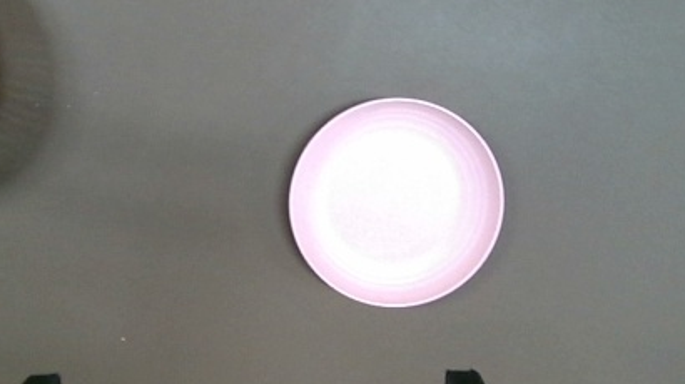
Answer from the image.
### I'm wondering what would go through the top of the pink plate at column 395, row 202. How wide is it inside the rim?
About 0.183 m.

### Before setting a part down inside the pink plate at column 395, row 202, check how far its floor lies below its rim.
About 0.015 m.

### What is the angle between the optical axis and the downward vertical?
About 11 deg.

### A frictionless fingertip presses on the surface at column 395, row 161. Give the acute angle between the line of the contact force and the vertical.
About 3 deg.

